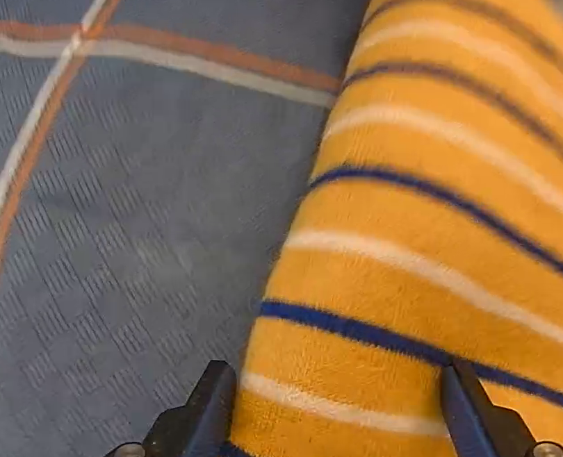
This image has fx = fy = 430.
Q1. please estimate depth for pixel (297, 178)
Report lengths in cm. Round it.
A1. 16 cm

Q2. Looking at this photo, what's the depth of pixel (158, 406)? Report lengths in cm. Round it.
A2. 13 cm

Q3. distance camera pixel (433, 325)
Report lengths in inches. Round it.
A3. 4 in

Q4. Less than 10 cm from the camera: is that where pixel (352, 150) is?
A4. no

